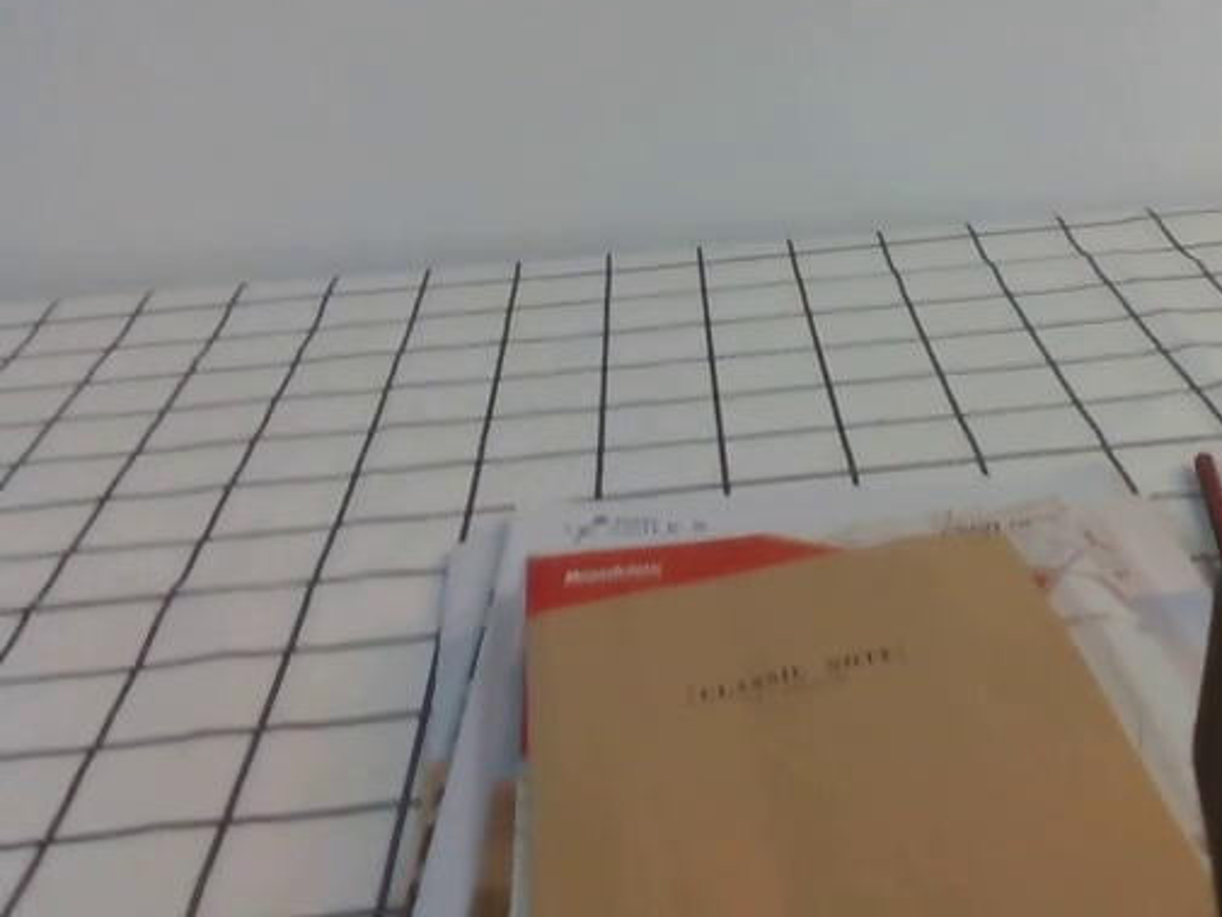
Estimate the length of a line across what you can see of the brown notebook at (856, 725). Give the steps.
Physical size ≈ 14.5 cm
Edge pixels: (531, 725), (1119, 725)
Size in pixels = 1119 − 531 = 588 px
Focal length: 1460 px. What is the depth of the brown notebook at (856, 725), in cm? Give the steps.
Depth = focal length × physical size ÷ size in pixels = 1460 × 14.5 ÷ 588 = 36.0 cm
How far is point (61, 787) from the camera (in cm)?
41.8
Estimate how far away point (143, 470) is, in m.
0.596
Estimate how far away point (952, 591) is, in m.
0.403
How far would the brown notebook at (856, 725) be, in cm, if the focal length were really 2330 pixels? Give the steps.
Depth = focal length × physical size ÷ size in pixels = 2330 × 14.5 ÷ 588 = 57.5 cm
